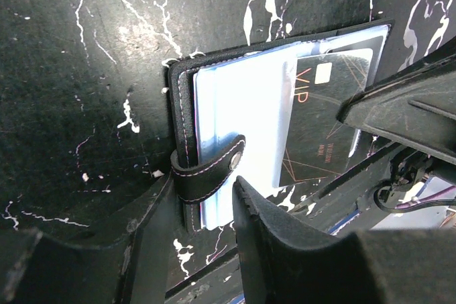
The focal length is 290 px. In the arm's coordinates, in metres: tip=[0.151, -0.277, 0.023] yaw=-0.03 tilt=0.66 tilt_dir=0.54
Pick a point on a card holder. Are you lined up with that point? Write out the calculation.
Card holder: pixel (193, 192)
Spot straight below the gripper: (202, 180)
Error right in the image ≈ -0.011 m
Error up in the image ≈ 0.004 m
Image right, in the arm's axes = (cos(yaw), sin(yaw)) = (cos(-0.03), sin(-0.03)) = (1.000, -0.030)
Image up, in the arm's axes = (-sin(yaw), cos(yaw)) = (0.030, 1.000)
Move = error right × image right + error up × image up = -0.011 × (1.000, -0.030) + 0.004 × (0.030, 1.000) = (-0.011, 0.004) m
New position = tip + move = (0.151, -0.277) + (-0.011, 0.004) = (0.140, -0.273) m
Distance to move = √((-0.011)² + 0.004²) = 0.012 m
Lined up (within 0.02 m)? 0.012 < 0.02, so yes
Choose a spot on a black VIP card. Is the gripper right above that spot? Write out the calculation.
Black VIP card: pixel (331, 72)
Spot straight below the gripper: (202, 180)
Error right in the image ≈ 0.082 m
Error up in the image ≈ 0.044 m
Image right, in the arm's axes = (cos(yaw), sin(yaw)) = (cos(-0.03), sin(-0.03)) = (1.000, -0.030)
Image up, in the arm's axes = (-sin(yaw), cos(yaw)) = (0.030, 1.000)
Move = error right × image right + error up × image up = 0.082 × (1.000, -0.030) + 0.044 × (0.030, 1.000) = (0.083, 0.042) m
New position = tip + move = (0.151, -0.277) + (0.083, 0.042) = (0.234, -0.235) m
Distance to move = √(0.083² + 0.042²) = 0.093 m
Lined up (within 0.02 m)? 0.093 ≥ 0.02, so no
